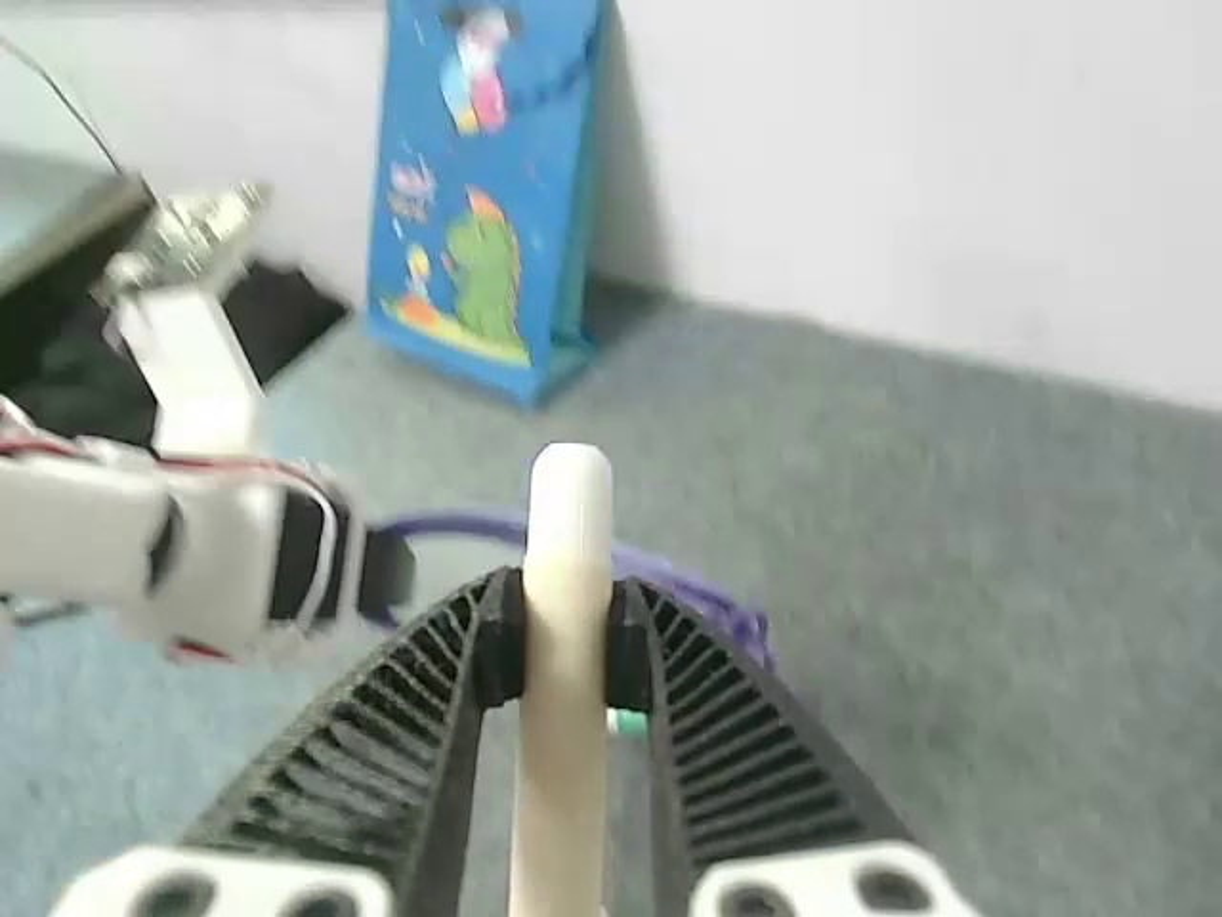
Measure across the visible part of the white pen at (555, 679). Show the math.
Physical span ≈ 1.1 cm
Edges: (525, 679), (602, 681)
Apparent span = √((602 − 525)² + (681 − 679)²) = 77 px
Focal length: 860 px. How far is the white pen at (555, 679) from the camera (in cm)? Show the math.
Distance = focal length × physical span / apparent span = 860 × 1.1 / 77 = 12.3 cm
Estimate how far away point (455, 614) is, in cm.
12.3
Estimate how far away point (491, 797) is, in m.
0.43
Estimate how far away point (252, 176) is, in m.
0.92
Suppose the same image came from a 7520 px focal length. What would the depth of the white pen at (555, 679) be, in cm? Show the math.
Distance = focal length × physical span / apparent span = 7520 × 1.1 / 77 = 107.4 cm
